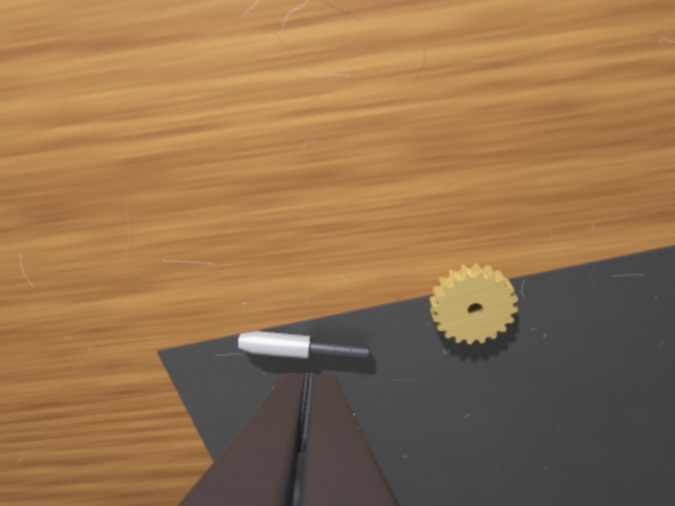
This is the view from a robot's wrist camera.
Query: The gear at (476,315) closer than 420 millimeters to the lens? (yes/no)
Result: yes
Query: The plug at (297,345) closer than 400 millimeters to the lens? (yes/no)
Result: yes
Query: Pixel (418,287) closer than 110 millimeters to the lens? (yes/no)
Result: no
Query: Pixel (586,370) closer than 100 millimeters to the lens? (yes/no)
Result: no
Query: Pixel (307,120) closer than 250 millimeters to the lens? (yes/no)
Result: yes
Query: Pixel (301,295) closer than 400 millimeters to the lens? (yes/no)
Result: yes
